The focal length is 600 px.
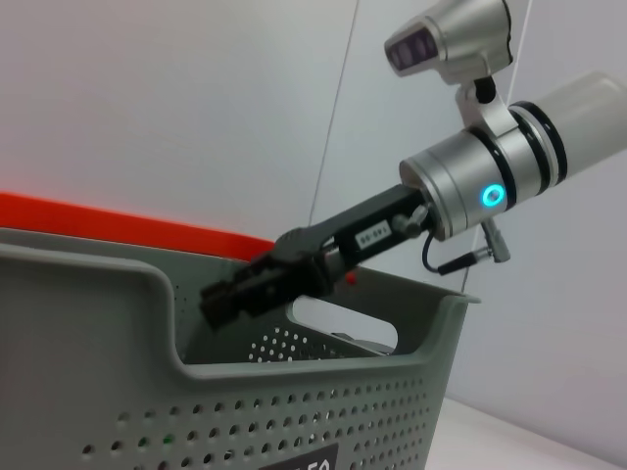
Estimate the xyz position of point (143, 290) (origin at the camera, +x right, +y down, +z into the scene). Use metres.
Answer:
(-0.053, 0.017, 0.194)

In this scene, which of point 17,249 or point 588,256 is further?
point 588,256

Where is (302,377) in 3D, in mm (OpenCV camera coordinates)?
(-3, 60, 258)

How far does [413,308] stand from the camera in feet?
1.469

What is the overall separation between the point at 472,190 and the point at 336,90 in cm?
30.2

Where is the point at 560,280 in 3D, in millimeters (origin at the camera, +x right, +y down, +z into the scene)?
(362, 60, 861)

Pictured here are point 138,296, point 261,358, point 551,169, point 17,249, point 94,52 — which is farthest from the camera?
point 261,358

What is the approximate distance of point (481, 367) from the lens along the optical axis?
91.8 cm

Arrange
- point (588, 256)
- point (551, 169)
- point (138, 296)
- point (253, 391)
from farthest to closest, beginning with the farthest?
point (588, 256)
point (551, 169)
point (253, 391)
point (138, 296)

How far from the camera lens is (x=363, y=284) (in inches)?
19.10

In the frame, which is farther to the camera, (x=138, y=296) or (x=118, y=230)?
(x=118, y=230)

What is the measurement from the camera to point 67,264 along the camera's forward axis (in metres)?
0.174

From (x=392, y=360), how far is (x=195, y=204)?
0.276 meters

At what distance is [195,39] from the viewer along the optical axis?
19.44 inches

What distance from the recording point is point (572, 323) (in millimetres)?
847

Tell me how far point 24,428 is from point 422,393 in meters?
0.244

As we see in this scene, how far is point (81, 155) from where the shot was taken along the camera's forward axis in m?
0.443

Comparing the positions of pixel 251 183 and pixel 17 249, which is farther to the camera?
pixel 251 183

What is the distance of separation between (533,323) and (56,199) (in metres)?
0.693

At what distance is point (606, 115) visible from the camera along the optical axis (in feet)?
1.187

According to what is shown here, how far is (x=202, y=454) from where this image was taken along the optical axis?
0.757ft

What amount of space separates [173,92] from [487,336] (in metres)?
0.634

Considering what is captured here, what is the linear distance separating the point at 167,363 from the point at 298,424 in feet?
0.284
